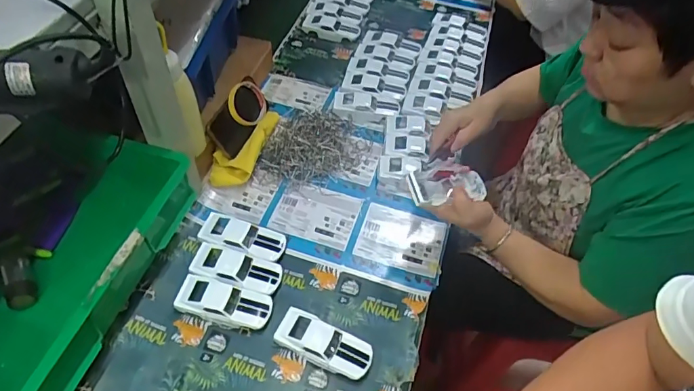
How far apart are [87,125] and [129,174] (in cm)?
8.3

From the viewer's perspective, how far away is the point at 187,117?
0.690m

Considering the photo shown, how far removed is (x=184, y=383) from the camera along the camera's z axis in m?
0.615

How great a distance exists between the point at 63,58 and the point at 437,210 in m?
0.484

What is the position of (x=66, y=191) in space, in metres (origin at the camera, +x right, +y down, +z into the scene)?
(-0.399, -0.005, 0.688)

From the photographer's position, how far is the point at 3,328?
0.563 meters

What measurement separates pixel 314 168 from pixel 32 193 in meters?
0.418

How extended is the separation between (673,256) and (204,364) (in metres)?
0.612

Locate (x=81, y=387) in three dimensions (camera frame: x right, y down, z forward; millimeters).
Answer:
(-323, 234, 588)

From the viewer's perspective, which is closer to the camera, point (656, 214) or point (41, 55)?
point (41, 55)

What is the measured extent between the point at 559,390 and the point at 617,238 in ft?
1.089

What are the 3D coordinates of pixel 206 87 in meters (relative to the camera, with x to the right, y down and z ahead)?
(-0.234, -0.180, 0.803)

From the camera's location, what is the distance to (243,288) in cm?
68.1

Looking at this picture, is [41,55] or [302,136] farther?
[302,136]

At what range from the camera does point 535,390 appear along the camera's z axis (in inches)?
14.95

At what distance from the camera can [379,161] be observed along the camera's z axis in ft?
2.839

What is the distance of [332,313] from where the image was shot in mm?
697

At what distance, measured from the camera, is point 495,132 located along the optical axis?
92.2cm

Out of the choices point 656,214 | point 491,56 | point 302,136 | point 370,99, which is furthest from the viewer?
point 491,56

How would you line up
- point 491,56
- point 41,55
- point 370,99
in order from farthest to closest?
point 491,56
point 370,99
point 41,55

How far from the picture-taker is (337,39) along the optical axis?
1.020 m

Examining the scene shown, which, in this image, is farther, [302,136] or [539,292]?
[302,136]

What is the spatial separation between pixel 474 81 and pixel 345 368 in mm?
695
